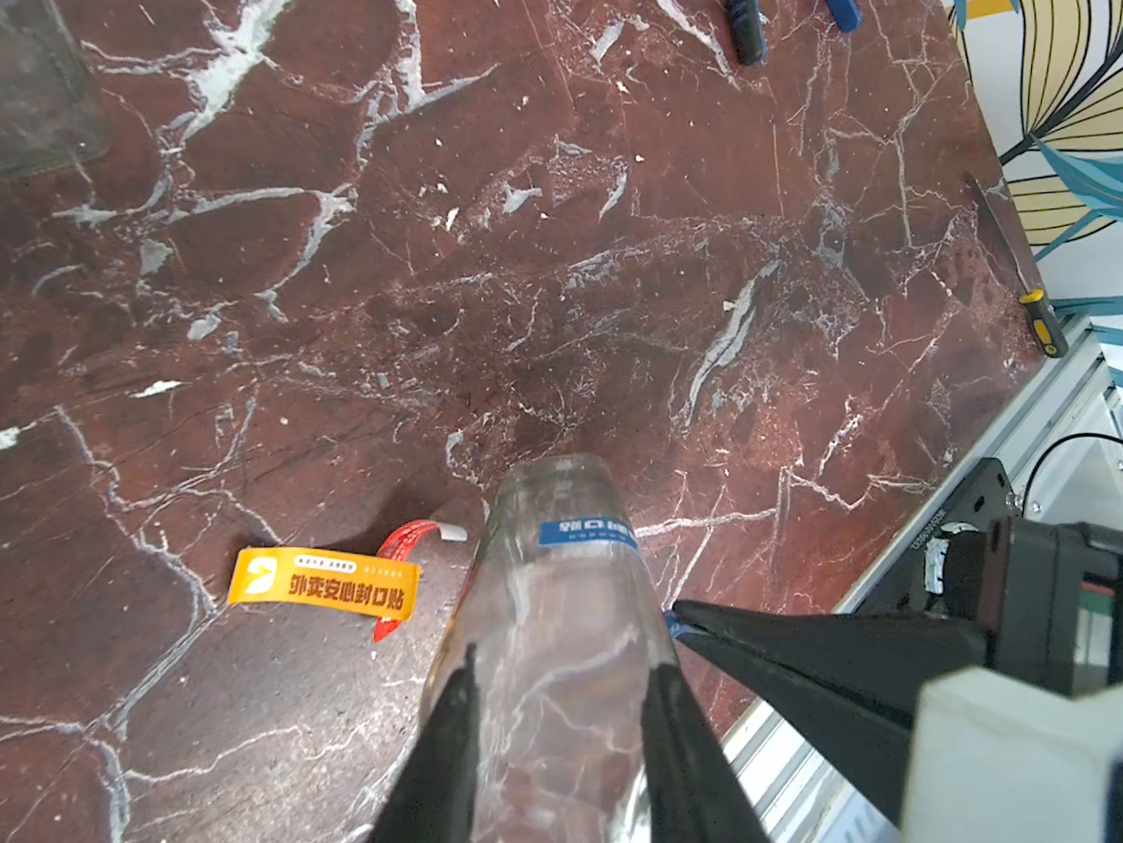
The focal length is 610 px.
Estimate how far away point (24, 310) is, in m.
0.226
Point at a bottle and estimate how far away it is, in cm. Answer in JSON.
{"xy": [561, 786], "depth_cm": 7.6}
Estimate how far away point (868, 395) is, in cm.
43.7
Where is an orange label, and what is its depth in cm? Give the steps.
Pixel: (337, 580)
Edges: (234, 572), (415, 590)
Apparent size = √((415 - 234)² + (590 - 572)²) = 182 px
True size ≈ 7.2 cm
Distance from the camera = focal length × true size / apparent size = 610 × 7.2 / 182 = 24.1 cm
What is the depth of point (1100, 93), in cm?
51.2
